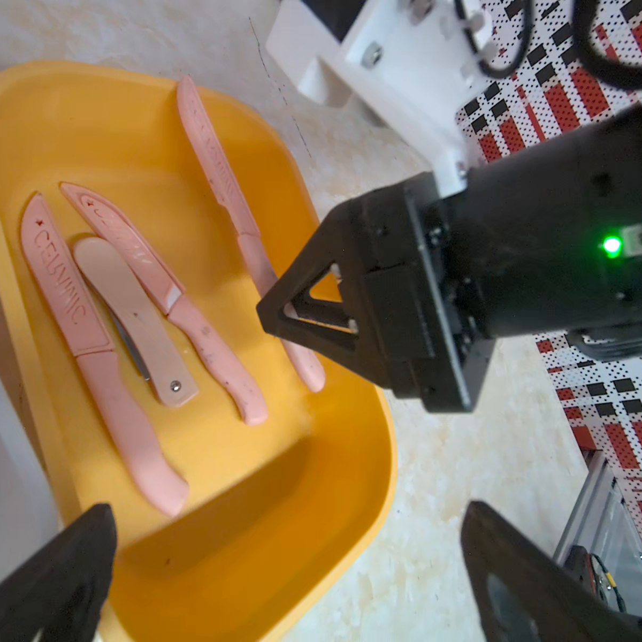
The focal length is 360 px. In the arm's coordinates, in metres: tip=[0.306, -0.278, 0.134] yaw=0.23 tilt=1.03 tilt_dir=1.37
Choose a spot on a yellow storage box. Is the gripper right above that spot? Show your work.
Yellow storage box: pixel (352, 445)
Spot straight below the gripper: (151, 507)
Offset right in the image ≈ 0.108 m
Offset up in the image ≈ 0.031 m
Image right, in the arm's axes = (cos(yaw), sin(yaw)) = (cos(0.23), sin(0.23)) = (0.974, 0.228)
Image up, in the arm's axes = (-sin(yaw), cos(yaw)) = (-0.228, 0.974)
Move = offset right × image right + offset up × image up = 0.108 × (0.974, 0.228) + 0.031 × (-0.228, 0.974) = (0.098, 0.055) m
Goal = tip + move = (0.306, -0.278) + (0.098, 0.055) = (0.404, -0.223) m
Length of the move = √(0.098² + 0.055²) = 0.112 m
Lined up (within 0.02 m)? 0.112 ≥ 0.02, so no
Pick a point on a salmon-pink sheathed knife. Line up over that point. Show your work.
Salmon-pink sheathed knife: pixel (79, 333)
Spot straight below the gripper: (151, 507)
Offset right in the image ≈ -0.050 m
Offset up in the image ≈ 0.076 m
Image right, in the arm's axes = (cos(yaw), sin(yaw)) = (cos(0.23), sin(0.23)) = (0.974, 0.228)
Image up, in the arm's axes = (-sin(yaw), cos(yaw)) = (-0.228, 0.974)
Move = offset right × image right + offset up × image up = -0.050 × (0.974, 0.228) + 0.076 × (-0.228, 0.974) = (-0.066, 0.063) m
Goal = tip + move = (0.306, -0.278) + (-0.066, 0.063) = (0.240, -0.215) m
Length of the move = √((-0.066)² + 0.063²) = 0.091 m
Lined up already (within 0.02 m)? 0.091 ≥ 0.02, so no
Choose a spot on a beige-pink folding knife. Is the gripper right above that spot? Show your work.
Beige-pink folding knife: pixel (130, 316)
Spot straight below the gripper: (151, 507)
Offset right in the image ≈ -0.027 m
Offset up in the image ≈ 0.091 m
Image right, in the arm's axes = (cos(yaw), sin(yaw)) = (cos(0.23), sin(0.23)) = (0.974, 0.228)
Image up, in the arm's axes = (-sin(yaw), cos(yaw)) = (-0.228, 0.974)
Move = offset right × image right + offset up × image up = -0.027 × (0.974, 0.228) + 0.091 × (-0.228, 0.974) = (-0.047, 0.082) m
Goal = tip + move = (0.306, -0.278) + (-0.047, 0.082) = (0.259, -0.196) m
Length of the move = √((-0.047)² + 0.082²) = 0.095 m
Lined up (within 0.02 m)? 0.095 ≥ 0.02, so no
